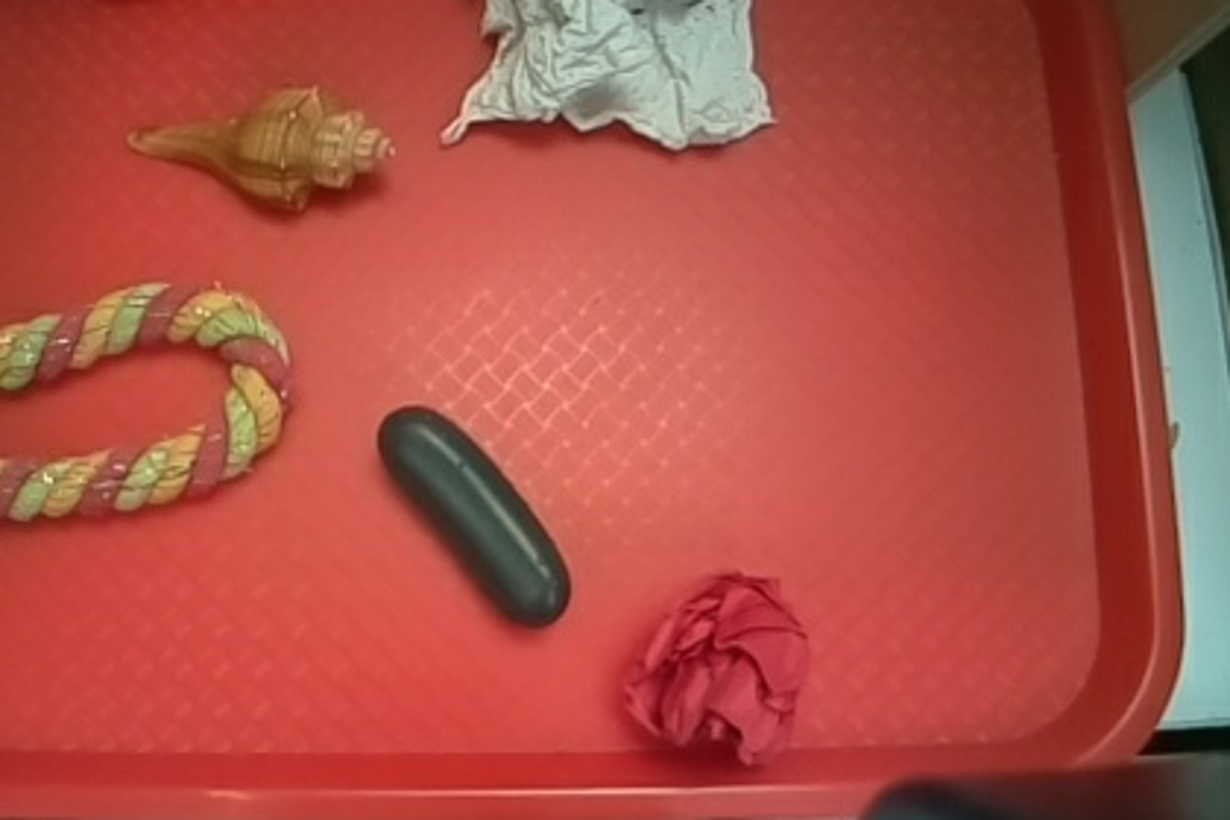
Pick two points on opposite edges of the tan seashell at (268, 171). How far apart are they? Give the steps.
Real size ≈ 2.9 cm
Endpoints: (250, 108), (279, 209)
Size in pixels = √((279 - 250)² + (209 - 108)²) = 105 px
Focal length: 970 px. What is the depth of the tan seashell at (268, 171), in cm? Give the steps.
Distance from the camera = focal length · real size / size in pixels = 970 · 2.9 / 105 = 26.8 cm
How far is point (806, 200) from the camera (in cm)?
28.2
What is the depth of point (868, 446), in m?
0.276
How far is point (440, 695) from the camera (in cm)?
26.9
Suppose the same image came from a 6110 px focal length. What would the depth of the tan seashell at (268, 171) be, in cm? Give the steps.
Distance from the camera = focal length · real size / size in pixels = 6110 · 2.9 / 105 = 168.8 cm
